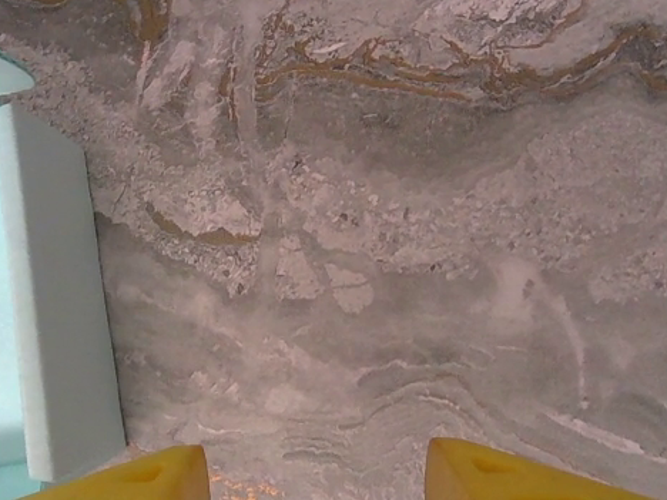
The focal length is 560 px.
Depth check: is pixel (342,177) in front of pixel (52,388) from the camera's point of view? No.
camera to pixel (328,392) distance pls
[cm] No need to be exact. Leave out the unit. 16
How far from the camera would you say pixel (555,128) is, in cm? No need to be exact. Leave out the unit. 16
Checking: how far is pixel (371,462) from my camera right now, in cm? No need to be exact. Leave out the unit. 16
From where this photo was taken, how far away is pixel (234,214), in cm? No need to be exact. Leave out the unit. 18
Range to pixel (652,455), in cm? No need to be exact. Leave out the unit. 15
